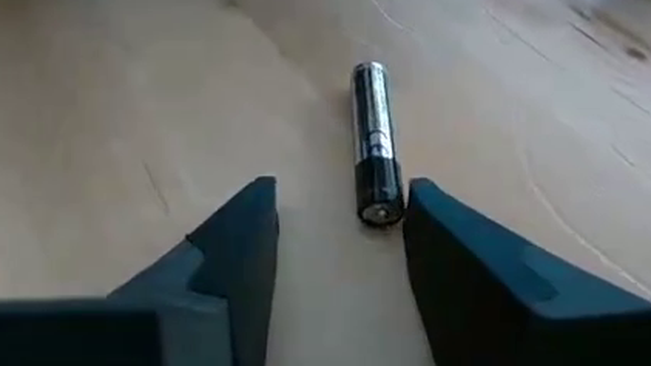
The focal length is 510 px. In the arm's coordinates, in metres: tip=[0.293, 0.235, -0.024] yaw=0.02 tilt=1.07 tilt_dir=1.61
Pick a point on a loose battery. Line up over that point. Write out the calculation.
Loose battery: pixel (375, 141)
Where the gripper would land: (352, 202)
Gap right in the image ≈ 0.005 m
Gap up in the image ≈ 0.009 m
Image right, in the arm's axes = (cos(yaw), sin(yaw)) = (cos(0.02), sin(0.02)) = (1.000, 0.020)
Image up, in the arm's axes = (-sin(yaw), cos(yaw)) = (-0.020, 1.000)
Move = gap right · image right + gap up · image up = 0.005 · (1.000, 0.020) + 0.009 · (-0.020, 1.000) = (0.005, 0.009) m
Goal = tip + move = (0.293, 0.235) + (0.005, 0.009) = (0.298, 0.244) m
Distance to move = √(0.005² + 0.009²) = 0.010 m
Lined up to begin with (within 0.02 m)? 0.010 < 0.02, so yes
